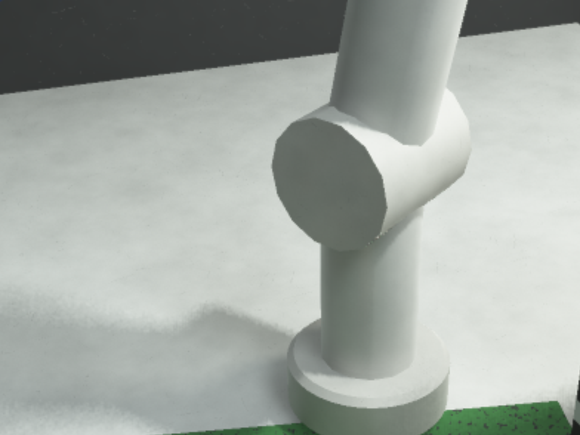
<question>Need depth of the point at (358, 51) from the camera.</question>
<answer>Approximately 51.8 centimeters</answer>
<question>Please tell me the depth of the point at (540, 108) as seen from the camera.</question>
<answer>Approximately 101.6 centimeters</answer>
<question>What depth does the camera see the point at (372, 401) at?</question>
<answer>Approximately 59.9 centimeters</answer>
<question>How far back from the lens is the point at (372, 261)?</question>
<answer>Approximately 57.5 centimeters</answer>
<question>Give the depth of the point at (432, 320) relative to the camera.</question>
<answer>Approximately 72.5 centimeters</answer>
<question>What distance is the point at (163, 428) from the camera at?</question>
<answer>Approximately 63.4 centimeters</answer>
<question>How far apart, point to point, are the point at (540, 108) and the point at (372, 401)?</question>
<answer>Approximately 49.8 centimeters</answer>
